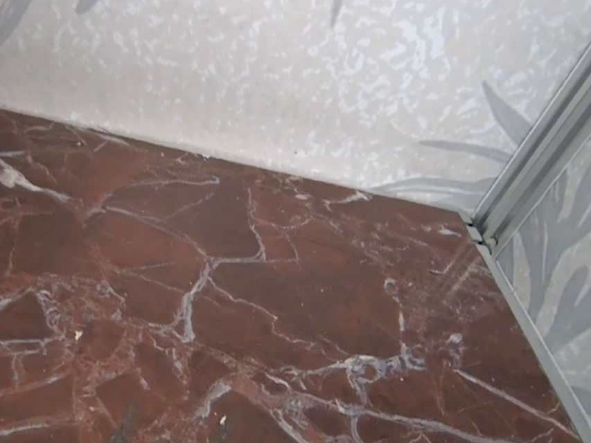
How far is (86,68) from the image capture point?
1.494 ft

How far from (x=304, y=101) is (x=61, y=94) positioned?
9.98 inches

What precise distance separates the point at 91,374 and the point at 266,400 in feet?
0.35

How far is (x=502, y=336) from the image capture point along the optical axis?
41.1 centimetres

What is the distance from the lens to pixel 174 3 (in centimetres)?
43.9

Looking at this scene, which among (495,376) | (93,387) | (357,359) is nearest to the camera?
(93,387)

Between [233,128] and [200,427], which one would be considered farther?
[233,128]

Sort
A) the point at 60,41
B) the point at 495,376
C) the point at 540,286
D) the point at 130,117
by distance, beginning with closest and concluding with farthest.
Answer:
the point at 495,376
the point at 60,41
the point at 130,117
the point at 540,286

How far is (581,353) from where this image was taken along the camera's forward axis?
0.47 m

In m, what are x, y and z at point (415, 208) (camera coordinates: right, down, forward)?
(0.116, -0.009, 0.524)

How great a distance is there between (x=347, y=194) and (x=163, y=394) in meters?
0.30

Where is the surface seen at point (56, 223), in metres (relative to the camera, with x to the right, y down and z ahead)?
(-0.184, 0.001, 0.332)

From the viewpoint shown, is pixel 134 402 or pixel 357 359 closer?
pixel 134 402

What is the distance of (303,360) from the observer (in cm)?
31.8

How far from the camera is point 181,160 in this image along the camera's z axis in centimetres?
45.3

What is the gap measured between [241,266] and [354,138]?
0.22 metres

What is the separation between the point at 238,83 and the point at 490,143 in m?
0.27

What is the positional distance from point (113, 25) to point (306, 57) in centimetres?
18.9

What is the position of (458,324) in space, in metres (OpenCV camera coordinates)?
(0.124, 0.080, 0.404)

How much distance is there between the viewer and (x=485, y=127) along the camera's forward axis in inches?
21.44

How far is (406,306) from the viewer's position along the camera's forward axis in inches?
15.78

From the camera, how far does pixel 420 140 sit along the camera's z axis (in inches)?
21.41

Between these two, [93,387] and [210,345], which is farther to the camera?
[210,345]
